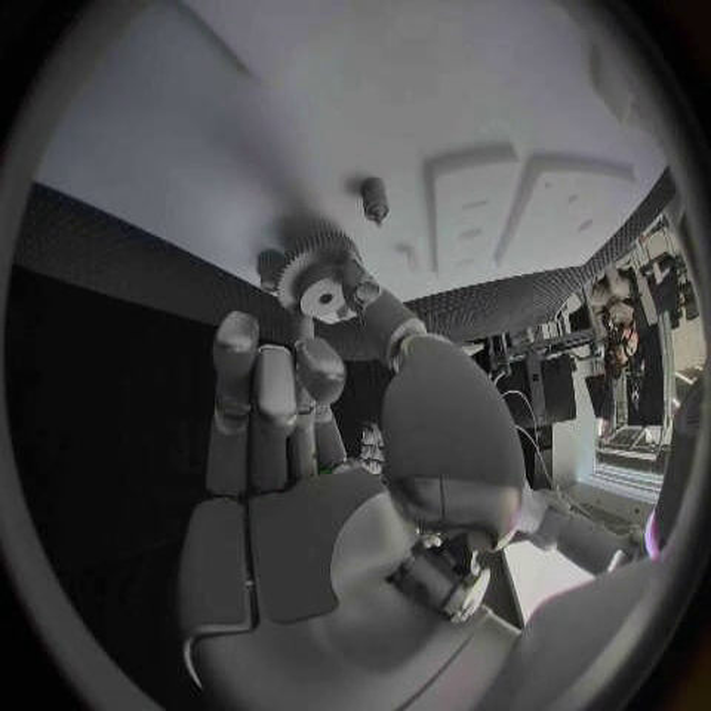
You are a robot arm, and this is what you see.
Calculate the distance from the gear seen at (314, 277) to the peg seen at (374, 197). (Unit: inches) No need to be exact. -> 2 inches.
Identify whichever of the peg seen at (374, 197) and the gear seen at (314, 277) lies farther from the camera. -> The gear.
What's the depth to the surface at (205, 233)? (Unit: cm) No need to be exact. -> 10 centimetres.
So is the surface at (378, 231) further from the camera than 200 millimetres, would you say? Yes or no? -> No.
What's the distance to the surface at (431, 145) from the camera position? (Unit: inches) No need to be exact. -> 3 inches.
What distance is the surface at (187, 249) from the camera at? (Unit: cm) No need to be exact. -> 11 centimetres.
